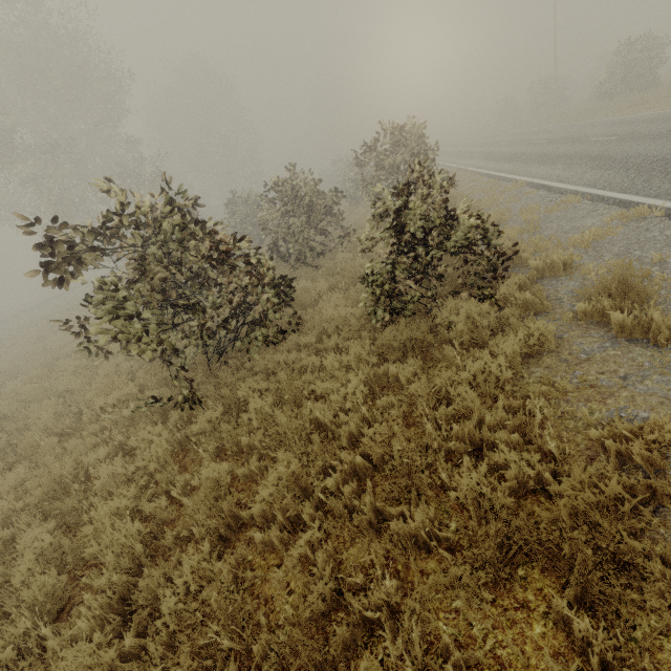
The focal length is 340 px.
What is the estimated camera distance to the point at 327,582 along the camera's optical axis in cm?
275

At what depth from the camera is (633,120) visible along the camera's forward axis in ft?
48.4

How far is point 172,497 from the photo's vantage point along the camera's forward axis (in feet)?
15.1

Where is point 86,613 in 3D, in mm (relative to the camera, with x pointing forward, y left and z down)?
(3055, 2267, 2534)

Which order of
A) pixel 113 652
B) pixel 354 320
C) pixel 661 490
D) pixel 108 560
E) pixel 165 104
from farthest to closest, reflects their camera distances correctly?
pixel 165 104
pixel 354 320
pixel 108 560
pixel 113 652
pixel 661 490

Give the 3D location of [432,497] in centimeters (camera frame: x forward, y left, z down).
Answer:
(334, -97, 161)

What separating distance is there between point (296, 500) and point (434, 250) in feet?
13.1

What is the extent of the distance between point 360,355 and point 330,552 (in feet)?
9.94

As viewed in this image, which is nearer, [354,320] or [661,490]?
[661,490]

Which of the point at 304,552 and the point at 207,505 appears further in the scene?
the point at 207,505

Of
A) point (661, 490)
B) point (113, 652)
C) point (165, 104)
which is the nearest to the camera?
point (661, 490)

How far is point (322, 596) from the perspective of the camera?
2.68 m

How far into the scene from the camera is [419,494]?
3.42 meters

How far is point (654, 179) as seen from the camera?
25.2ft

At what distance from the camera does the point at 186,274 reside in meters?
5.91

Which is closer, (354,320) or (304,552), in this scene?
(304,552)

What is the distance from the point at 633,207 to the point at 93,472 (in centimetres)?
1130

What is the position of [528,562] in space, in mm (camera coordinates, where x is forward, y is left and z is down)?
(2619, -1510, 1772)

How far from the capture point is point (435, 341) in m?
5.62

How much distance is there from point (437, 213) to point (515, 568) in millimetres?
4512

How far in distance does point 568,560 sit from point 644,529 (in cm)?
77
